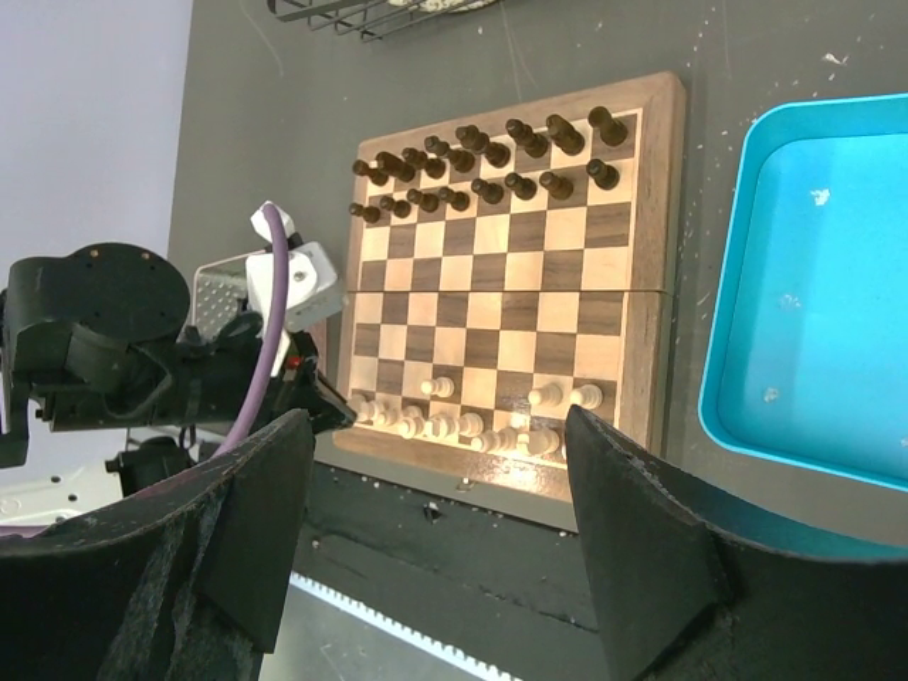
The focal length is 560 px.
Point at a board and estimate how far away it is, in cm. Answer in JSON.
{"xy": [515, 297], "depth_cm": 40.9}
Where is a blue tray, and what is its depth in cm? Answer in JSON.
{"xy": [805, 376], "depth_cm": 31.7}
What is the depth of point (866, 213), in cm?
30.5
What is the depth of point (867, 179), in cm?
30.6
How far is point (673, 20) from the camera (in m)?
0.378
